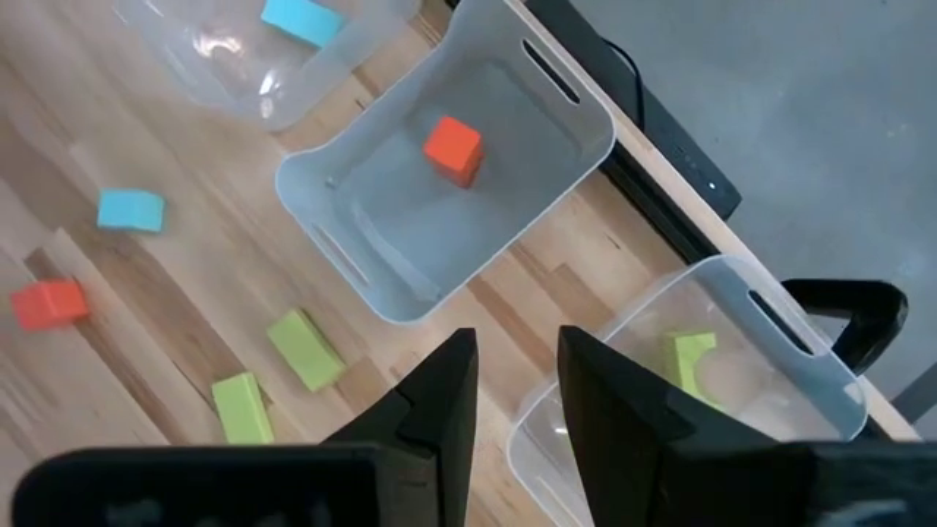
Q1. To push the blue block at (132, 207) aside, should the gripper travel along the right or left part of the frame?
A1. left

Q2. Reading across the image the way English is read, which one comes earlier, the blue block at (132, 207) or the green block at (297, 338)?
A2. the blue block

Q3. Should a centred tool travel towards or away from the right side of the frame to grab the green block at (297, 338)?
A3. away from

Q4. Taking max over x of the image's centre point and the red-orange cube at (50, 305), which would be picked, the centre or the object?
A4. the centre

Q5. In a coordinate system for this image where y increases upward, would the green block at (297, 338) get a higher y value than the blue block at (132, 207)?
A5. no

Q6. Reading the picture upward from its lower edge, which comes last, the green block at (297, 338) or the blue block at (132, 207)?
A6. the blue block

